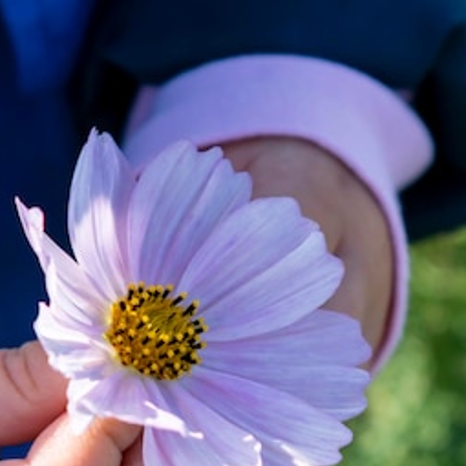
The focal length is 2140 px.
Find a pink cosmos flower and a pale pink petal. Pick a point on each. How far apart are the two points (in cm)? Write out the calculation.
Pink cosmos flower: pixel (200, 326), depth ≈ 37.2 cm
Pale pink petal: pixel (273, 415), depth ≈ 35.7 cm
Gap in the image plane ≈ 1.9 cm
Depth gap = 37.2 - 35.7 = 1.5 cm
Straight-line distance = √(gap in the image plane² + depth gap²) = √(1.9² + 1.5²) = 2.4 cm
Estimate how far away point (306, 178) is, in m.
0.426
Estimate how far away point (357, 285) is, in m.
0.423
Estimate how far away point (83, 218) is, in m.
0.350
